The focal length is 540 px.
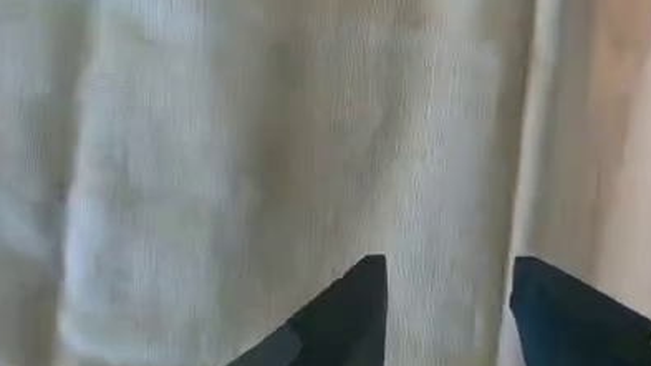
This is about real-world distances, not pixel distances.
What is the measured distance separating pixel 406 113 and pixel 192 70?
2.39 inches

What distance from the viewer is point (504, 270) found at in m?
0.163

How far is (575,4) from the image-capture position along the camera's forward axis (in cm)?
16.2

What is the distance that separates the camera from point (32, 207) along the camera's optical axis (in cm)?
14.4

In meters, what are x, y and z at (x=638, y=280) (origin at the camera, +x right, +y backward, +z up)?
(0.106, -0.168, -0.033)

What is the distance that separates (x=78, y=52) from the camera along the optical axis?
0.478 feet

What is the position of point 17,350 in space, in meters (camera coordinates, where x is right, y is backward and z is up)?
(-0.079, -0.151, -0.044)

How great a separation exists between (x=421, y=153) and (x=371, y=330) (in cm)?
8.9

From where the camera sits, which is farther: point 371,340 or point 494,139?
point 494,139

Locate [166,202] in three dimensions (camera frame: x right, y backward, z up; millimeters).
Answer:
(-41, -149, -5)

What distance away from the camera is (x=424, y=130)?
0.159 meters

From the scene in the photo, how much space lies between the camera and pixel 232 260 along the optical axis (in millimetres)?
154

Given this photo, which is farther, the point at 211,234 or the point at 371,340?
the point at 211,234

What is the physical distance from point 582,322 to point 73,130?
0.127 m

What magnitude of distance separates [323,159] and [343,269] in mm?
33

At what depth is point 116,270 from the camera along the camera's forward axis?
0.486 ft

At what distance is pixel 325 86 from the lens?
15.6 cm

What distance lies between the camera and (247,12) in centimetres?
15.3

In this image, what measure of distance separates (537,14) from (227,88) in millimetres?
97

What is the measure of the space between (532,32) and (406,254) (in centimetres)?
8.0

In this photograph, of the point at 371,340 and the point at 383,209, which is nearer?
the point at 371,340
